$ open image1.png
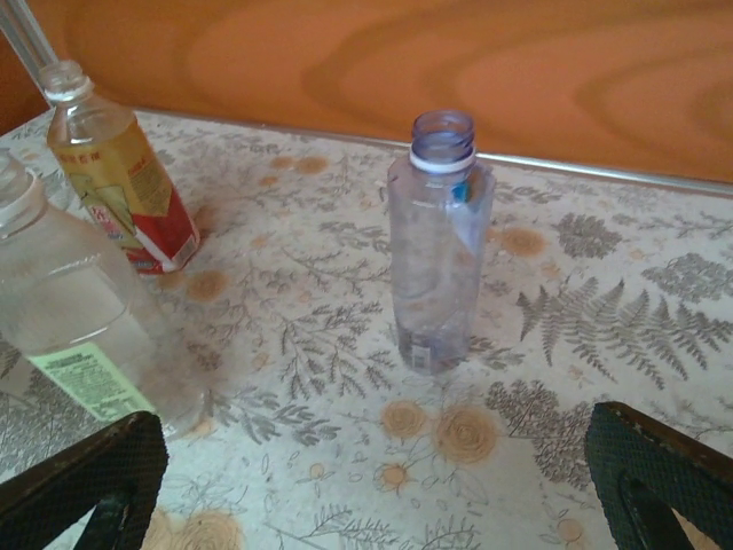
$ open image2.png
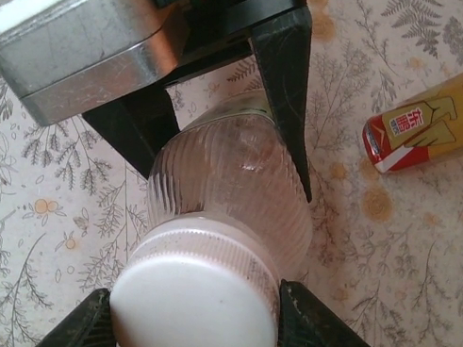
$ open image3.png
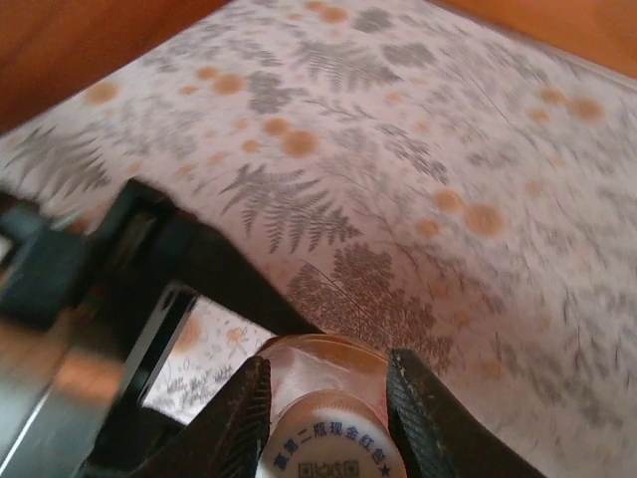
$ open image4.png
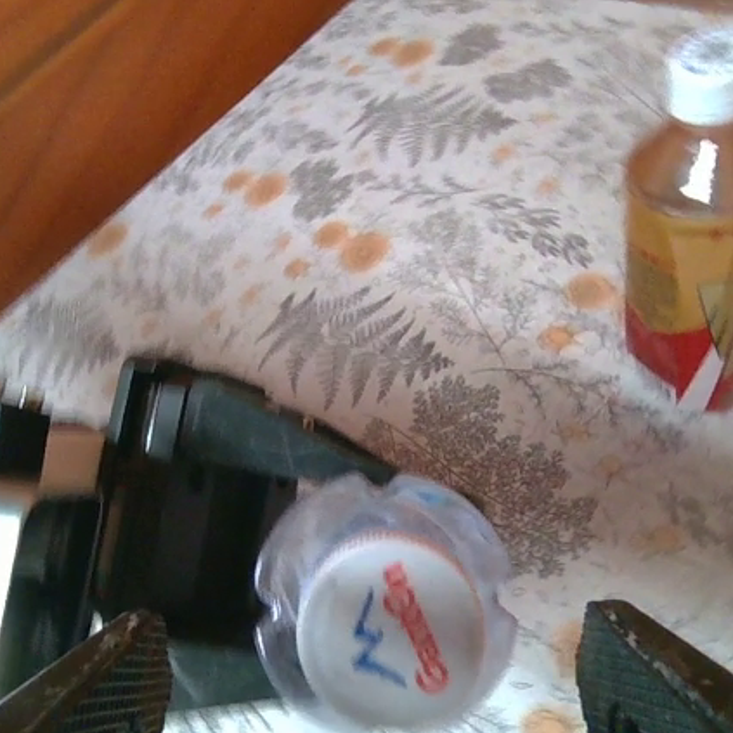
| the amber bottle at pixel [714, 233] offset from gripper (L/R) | right: 13.1 cm |
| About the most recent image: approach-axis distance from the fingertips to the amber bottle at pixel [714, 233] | 18.6 cm |
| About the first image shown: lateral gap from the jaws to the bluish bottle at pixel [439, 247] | right: 3.4 cm |
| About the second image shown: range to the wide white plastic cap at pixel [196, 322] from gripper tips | 1.5 cm |
